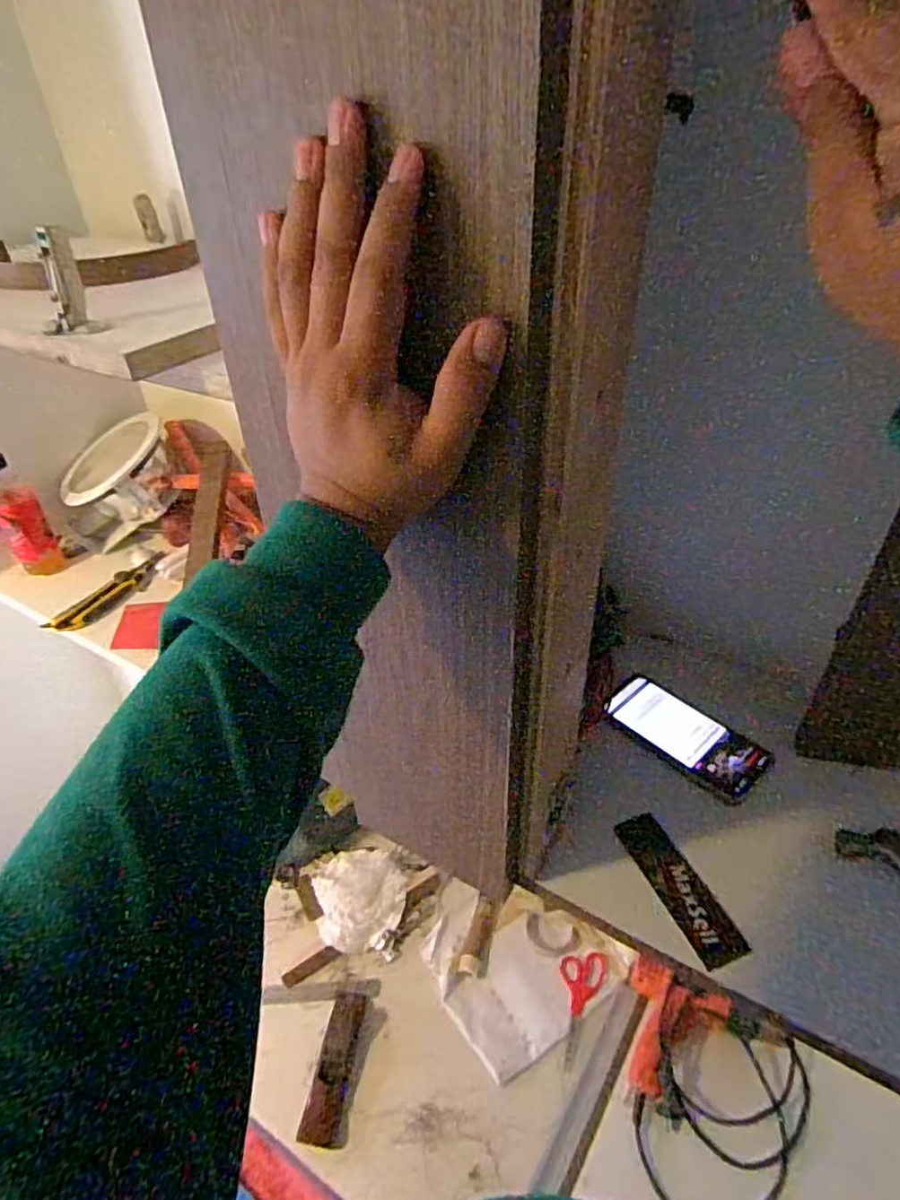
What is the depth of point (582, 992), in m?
1.011
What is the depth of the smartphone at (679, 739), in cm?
66.1
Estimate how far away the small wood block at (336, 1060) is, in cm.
97.6
